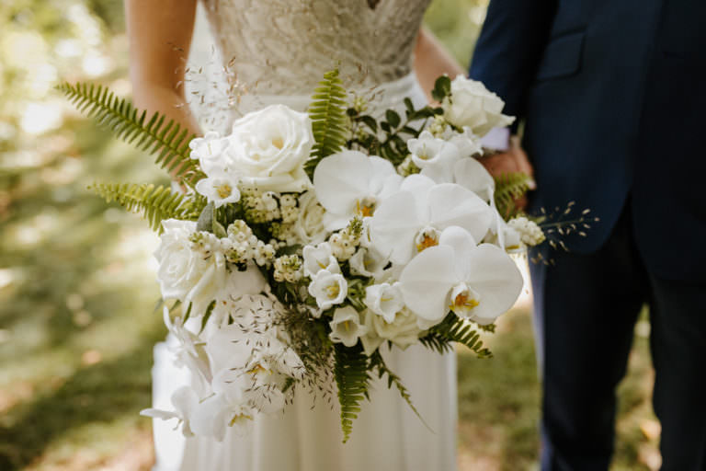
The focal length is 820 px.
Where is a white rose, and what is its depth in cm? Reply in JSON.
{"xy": [187, 268], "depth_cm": 65.2}
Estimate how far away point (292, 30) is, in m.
0.94
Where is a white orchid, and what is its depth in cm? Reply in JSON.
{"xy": [461, 280], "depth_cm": 66.1}
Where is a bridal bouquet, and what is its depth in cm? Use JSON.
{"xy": [323, 244], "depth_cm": 66.9}
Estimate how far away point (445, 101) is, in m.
0.78
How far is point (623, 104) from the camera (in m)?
1.01
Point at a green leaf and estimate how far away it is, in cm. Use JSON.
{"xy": [137, 129], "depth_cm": 73.5}
